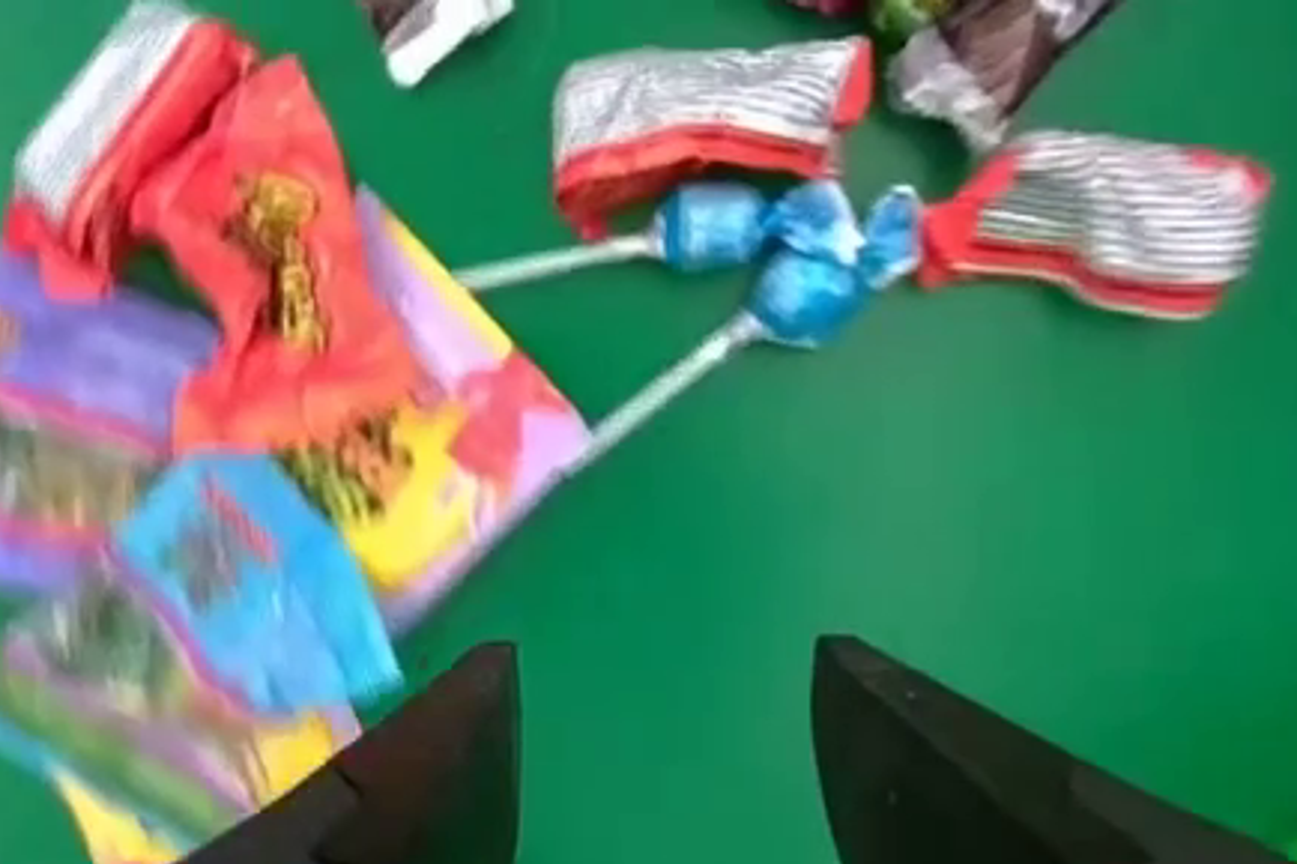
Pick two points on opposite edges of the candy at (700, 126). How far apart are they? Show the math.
Real span ≈ 6.8 cm
Edges: (553, 156), (872, 92)
Span in pixels = √((872 - 553)² + (156 - 92)²) = 325 px
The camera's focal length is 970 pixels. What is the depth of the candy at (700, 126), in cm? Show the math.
Distance = focal length · real span / span in pixels = 970 · 6.8 / 325 = 20.3 cm
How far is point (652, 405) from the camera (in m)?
0.226
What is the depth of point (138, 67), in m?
0.204
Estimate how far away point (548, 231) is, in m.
0.222
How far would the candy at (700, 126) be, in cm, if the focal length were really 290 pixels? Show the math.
Distance = focal length · real span / span in pixels = 290 · 6.8 / 325 = 6.1 cm
